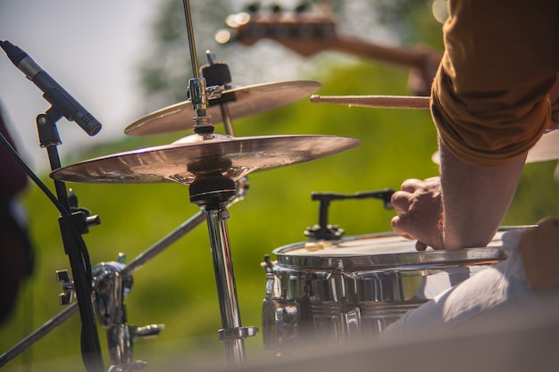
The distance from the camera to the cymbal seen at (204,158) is 1.32m.
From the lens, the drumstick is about 1.47m away.
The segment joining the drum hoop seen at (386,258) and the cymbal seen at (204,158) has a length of 0.26m.
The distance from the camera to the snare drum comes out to 1.33m.
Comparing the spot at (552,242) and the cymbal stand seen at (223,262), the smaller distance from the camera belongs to the spot at (552,242).
